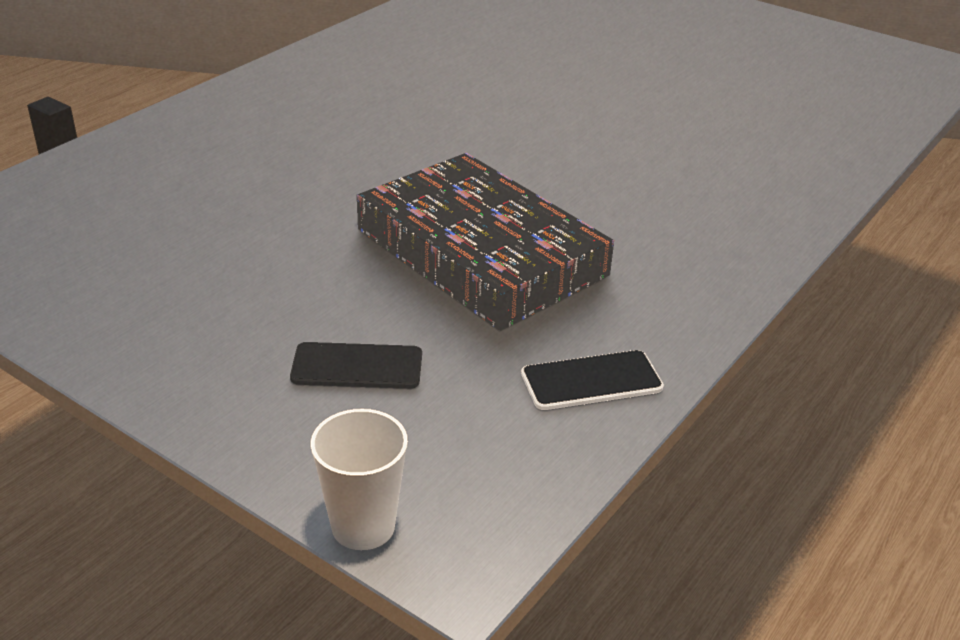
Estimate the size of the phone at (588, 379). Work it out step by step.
Real span ≈ 14.8 cm
Opposite edges: (527, 388), (654, 370)
Span in pixels = √((654 − 527)² + (388 − 370)²) = 128 px
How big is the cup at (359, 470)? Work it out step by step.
Real span ≈ 13.0 cm
Opposite edges: (359, 409), (359, 549)
Span in pixels = 549 − 409 = 140 px
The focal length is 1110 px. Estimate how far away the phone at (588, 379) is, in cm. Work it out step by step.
Depth = focal length × real span / span in pixels = 1110 × 14.8 / 128 = 128.3 cm
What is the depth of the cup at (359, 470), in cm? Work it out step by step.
Depth = focal length × real span / span in pixels = 1110 × 13.0 / 140 = 103.1 cm
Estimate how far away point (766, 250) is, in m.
1.478
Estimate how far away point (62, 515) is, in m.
2.172
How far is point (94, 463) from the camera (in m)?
2.288
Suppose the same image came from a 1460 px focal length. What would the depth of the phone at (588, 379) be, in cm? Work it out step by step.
Depth = focal length × real span / span in pixels = 1460 × 14.8 / 128 = 168.8 cm
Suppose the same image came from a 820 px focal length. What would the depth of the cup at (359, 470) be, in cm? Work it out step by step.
Depth = focal length × real span / span in pixels = 820 × 13.0 / 140 = 76.1 cm
